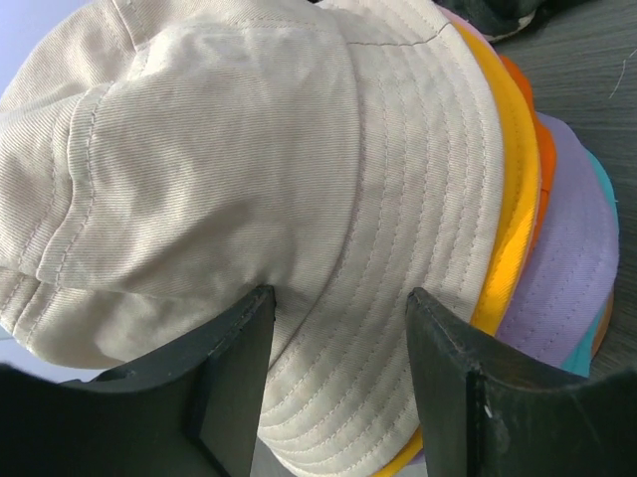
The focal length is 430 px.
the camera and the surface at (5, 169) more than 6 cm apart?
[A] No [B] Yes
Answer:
B
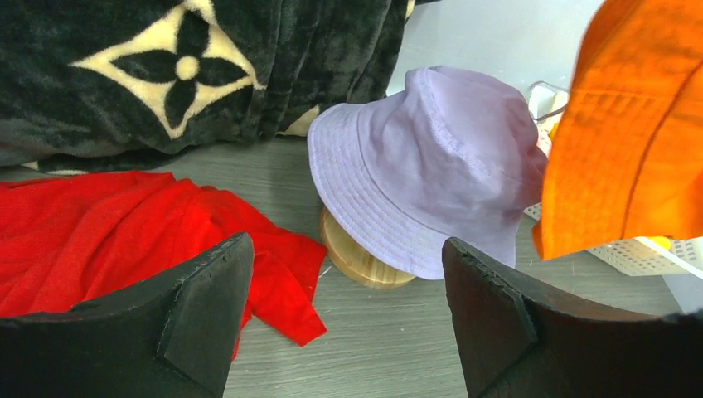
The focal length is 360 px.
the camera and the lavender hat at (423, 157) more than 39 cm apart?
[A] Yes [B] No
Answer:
B
